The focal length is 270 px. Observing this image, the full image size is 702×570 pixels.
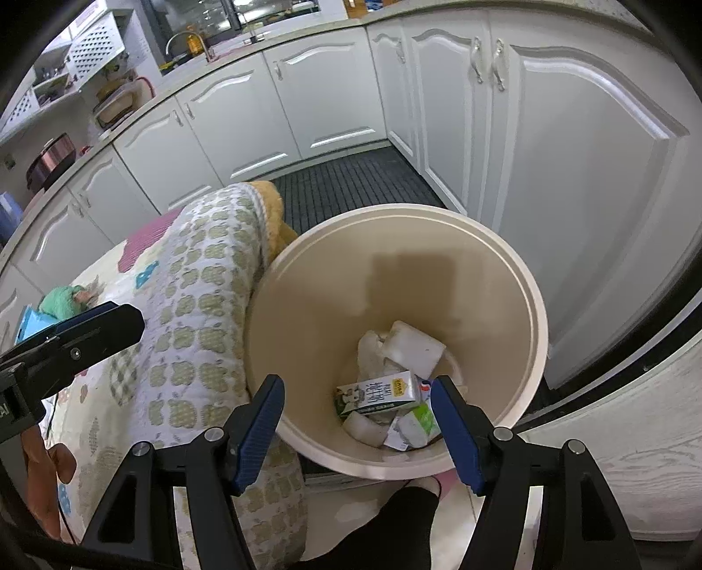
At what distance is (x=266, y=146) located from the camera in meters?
1.142

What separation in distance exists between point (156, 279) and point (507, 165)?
1.975 ft

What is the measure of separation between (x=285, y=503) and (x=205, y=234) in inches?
9.27

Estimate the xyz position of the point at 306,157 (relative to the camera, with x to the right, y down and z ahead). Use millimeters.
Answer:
(-248, -814, 1247)

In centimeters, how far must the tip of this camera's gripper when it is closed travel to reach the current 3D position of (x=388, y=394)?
26.2

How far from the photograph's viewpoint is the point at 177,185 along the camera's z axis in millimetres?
1159

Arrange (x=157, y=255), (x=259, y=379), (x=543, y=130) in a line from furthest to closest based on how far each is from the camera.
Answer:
(x=543, y=130) > (x=157, y=255) > (x=259, y=379)

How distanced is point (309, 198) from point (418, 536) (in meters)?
1.209

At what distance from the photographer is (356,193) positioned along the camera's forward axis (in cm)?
107.0

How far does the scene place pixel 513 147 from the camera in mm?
375

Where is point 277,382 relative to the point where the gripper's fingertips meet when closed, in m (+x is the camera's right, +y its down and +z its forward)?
(-0.033, -0.007, -0.021)

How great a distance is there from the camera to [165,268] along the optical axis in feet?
0.689

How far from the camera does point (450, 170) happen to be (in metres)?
0.701

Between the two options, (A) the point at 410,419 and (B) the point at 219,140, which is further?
(B) the point at 219,140

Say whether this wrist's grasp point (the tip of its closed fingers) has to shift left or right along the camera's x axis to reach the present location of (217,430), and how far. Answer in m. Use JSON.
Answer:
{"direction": "left", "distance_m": 0.044}

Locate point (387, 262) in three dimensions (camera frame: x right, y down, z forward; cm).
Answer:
(4.3, -6.2, 33.4)

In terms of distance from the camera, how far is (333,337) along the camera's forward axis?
1.309 ft

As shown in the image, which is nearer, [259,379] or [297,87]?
[259,379]

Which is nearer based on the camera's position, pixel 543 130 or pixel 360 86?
pixel 543 130

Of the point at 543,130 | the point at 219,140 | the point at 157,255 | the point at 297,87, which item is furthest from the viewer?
the point at 219,140

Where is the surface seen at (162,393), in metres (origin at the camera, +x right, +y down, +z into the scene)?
(-0.122, 0.052, 0.136)

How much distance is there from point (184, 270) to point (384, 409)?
1.017 ft

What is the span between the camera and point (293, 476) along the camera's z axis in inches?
7.77

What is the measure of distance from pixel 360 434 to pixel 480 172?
2.030 ft

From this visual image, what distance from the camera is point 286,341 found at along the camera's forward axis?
28.2 centimetres

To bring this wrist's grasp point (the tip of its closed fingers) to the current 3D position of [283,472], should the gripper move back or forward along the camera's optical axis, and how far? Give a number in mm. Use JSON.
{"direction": "forward", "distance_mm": 54}

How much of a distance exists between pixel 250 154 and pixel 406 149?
0.786 metres
